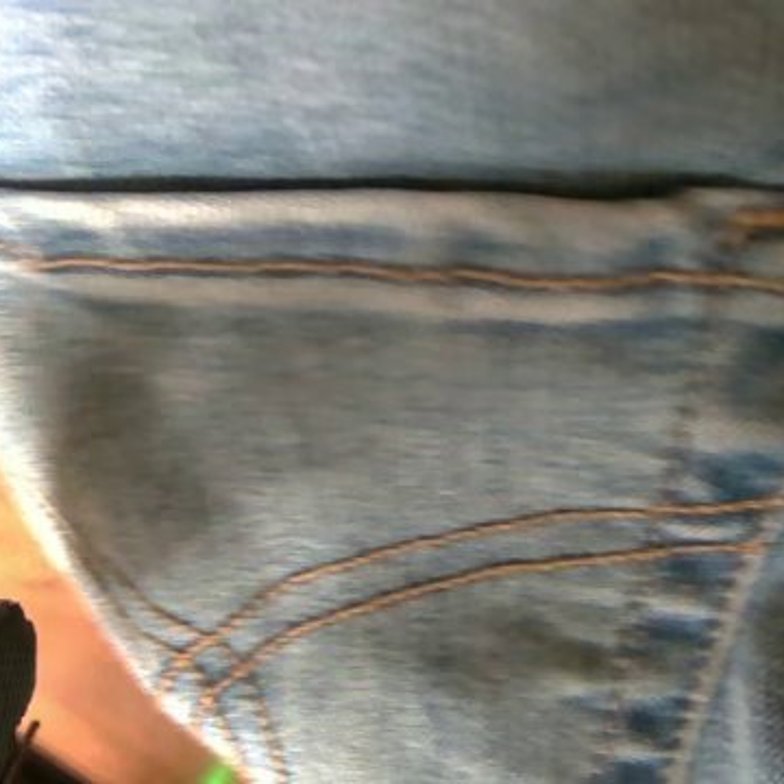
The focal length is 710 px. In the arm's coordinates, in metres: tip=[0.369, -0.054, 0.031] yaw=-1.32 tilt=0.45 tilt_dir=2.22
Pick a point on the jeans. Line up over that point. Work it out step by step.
Jeans: pixel (484, 327)
Spot straight below the gripper: (454, 477)
Offset right in the picture ≈ 0.002 m
Offset up in the picture ≈ 0.028 m
Picture right, in the arm's axes = (cos(yaw), sin(yaw)) = (cos(-1.32), sin(-1.32)) = (0.248, -0.969)
Picture up, in the arm's axes = (-sin(yaw), cos(yaw)) = (0.969, 0.248)
Move = offset right × picture right + offset up × picture up = 0.002 × (0.248, -0.969) + 0.028 × (0.969, 0.248) = (0.028, 0.005) m
New position = tip + move = (0.369, -0.054) + (0.028, 0.005) = (0.397, -0.049) m
Distance to move = √(0.028² + 0.005²) = 0.028 m
Already lined up (within 0.02 m)? 0.028 ≥ 0.02, so no
